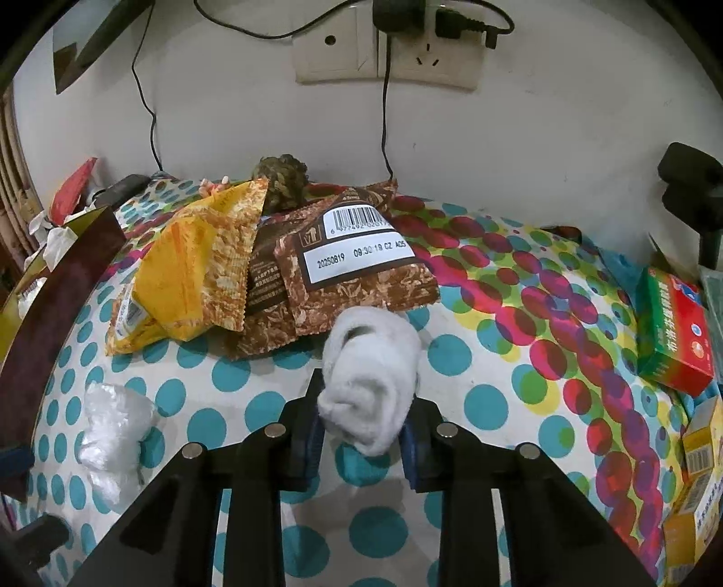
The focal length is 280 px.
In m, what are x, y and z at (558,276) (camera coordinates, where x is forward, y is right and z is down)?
(0.182, 0.159, -0.024)

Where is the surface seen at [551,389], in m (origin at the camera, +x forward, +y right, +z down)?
(0.123, 0.106, 0.046)

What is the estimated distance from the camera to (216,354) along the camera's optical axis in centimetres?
14.6

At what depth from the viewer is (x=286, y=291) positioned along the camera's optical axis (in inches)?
5.15

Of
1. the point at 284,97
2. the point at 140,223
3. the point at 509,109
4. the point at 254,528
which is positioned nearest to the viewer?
the point at 254,528

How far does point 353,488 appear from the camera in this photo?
101mm

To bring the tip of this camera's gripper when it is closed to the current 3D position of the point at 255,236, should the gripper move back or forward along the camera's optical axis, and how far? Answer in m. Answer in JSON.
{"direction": "forward", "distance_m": 0.022}

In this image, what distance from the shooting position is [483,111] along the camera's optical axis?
17.5 centimetres

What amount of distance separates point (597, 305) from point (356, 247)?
0.195 m

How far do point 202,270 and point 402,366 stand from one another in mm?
97

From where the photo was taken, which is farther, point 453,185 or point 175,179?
point 175,179

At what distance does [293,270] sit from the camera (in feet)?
0.412

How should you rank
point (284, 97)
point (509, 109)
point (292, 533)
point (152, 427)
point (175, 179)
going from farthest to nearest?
point (175, 179)
point (284, 97)
point (509, 109)
point (152, 427)
point (292, 533)

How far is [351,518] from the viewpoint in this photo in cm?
9.1

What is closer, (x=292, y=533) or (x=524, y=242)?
(x=292, y=533)

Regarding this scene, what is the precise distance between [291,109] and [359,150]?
87 millimetres

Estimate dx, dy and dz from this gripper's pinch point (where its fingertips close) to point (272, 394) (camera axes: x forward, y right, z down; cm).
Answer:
(0.1, -4.6, 0.8)

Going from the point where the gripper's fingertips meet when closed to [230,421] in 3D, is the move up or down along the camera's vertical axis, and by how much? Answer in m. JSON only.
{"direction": "down", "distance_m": 0.021}

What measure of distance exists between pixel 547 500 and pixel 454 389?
0.277ft

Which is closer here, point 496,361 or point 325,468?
point 325,468

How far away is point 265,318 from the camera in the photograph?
13.2cm

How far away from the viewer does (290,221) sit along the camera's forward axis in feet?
0.536

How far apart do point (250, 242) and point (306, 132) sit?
0.180m

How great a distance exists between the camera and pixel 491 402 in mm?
123

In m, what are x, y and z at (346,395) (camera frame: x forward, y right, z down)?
(0.085, -0.005, 0.028)

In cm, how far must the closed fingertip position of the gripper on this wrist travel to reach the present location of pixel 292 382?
3.6

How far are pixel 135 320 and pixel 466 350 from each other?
7.69 inches
